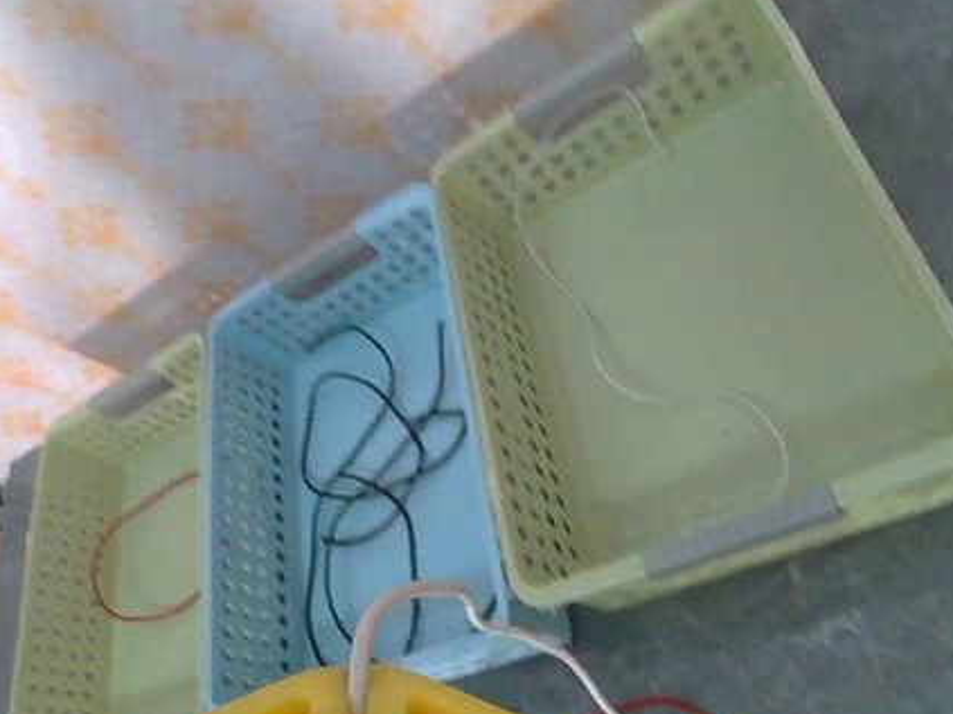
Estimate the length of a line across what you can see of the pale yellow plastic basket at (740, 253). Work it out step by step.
Actual size ≈ 21.1 cm
Edges: (467, 355), (896, 218)
Size in pixels = sqrt((896 - 467)^2 + (355 - 218)^2) = 450 px
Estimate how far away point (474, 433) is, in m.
0.454
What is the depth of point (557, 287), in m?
0.557
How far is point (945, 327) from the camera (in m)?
0.331
